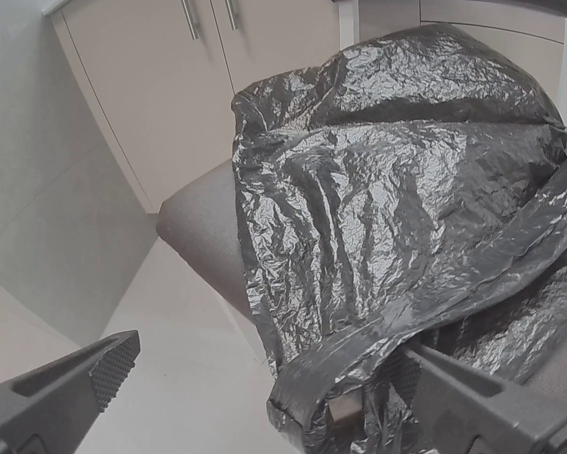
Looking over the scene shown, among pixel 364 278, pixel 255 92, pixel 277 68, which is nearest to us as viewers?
pixel 364 278

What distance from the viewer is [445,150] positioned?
0.543 feet

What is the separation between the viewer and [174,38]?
0.398 m

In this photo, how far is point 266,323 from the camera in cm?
12.9

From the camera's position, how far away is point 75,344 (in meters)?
0.497

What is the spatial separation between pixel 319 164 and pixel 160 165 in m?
0.574

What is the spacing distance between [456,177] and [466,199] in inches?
0.72

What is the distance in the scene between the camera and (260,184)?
197 millimetres

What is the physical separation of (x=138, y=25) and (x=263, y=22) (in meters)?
0.264

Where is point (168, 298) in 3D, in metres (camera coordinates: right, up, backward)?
(-0.324, -0.206, -0.667)

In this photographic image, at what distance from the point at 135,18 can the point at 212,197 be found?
483mm

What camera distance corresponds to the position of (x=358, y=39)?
1.164ft

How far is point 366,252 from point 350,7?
40.1 centimetres

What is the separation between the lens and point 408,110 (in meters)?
0.223

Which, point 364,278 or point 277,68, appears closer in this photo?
point 364,278

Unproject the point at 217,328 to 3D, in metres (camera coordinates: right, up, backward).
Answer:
(-0.158, -0.252, -0.593)

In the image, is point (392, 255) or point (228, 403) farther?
point (228, 403)

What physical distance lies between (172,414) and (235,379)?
16.0cm

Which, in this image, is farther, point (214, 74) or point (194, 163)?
point (194, 163)

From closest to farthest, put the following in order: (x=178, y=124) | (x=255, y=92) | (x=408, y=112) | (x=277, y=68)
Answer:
(x=408, y=112)
(x=255, y=92)
(x=277, y=68)
(x=178, y=124)

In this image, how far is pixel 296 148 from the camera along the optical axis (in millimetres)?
225

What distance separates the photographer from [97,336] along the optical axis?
570 mm

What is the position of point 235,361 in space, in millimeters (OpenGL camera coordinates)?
(-103, -304, -531)
